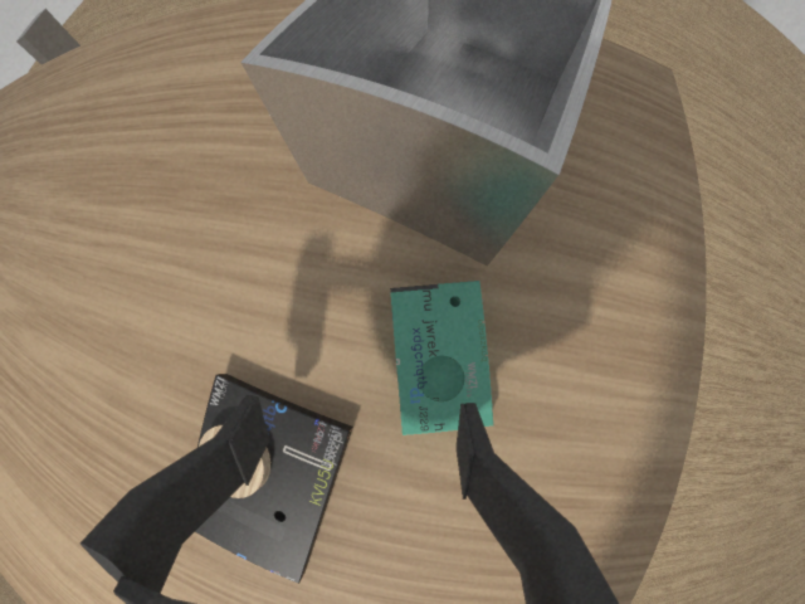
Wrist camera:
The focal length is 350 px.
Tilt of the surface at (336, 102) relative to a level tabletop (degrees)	90 degrees
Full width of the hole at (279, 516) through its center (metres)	0.006 m
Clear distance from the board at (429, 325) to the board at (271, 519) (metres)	0.021 m
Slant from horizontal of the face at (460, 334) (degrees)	0 degrees
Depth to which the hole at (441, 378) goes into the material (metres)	0.005 m
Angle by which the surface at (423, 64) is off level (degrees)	0 degrees
